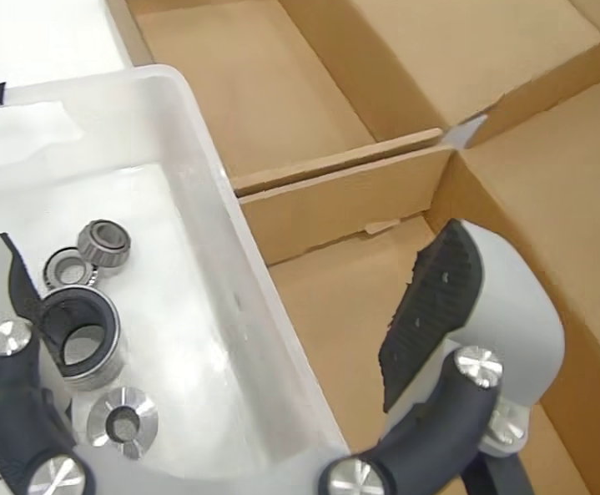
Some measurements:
Find the depth of the spot at <92, 274>. 26.0 cm.
From where the camera stands, is the spot at <475, 244> or the spot at <341, 15> closer? The spot at <475, 244>.
Looking at this photo, what's the depth of the spot at <51, 284>? 24.7 cm.
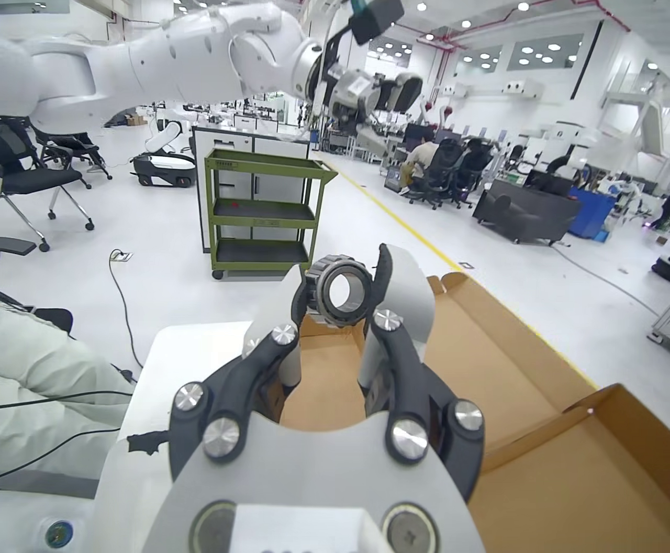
Find the depth of the spot at <459, 210>. 374.1 cm.
From where the camera stands, is the spot at <583, 79> or the spot at <594, 299> closer? The spot at <594, 299>.
Looking at this photo, what's the depth of the spot at <104, 258>? 162.8 cm.
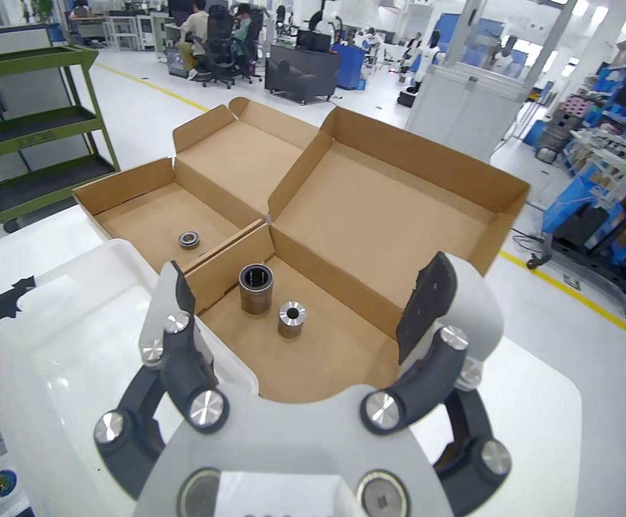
Find the depth of the spot at <77, 108>. 118.5 cm.
From where the camera stands, is the spot at <261, 293> or the spot at <335, 24> closer? The spot at <261, 293>.
Looking at this photo, what's the depth of the spot at <425, 133>? 242.3 cm.
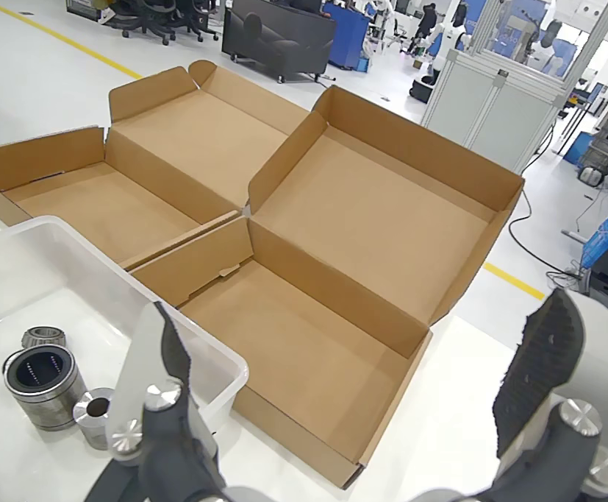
Find the depth of the spot at <274, 131>. 69.0 cm.
From where the camera stands, is the spot at <200, 308> or the spot at <188, 43> closer? The spot at <200, 308>.
Looking at this photo, what's the depth of the spot at <84, 450>? 32.8 cm.
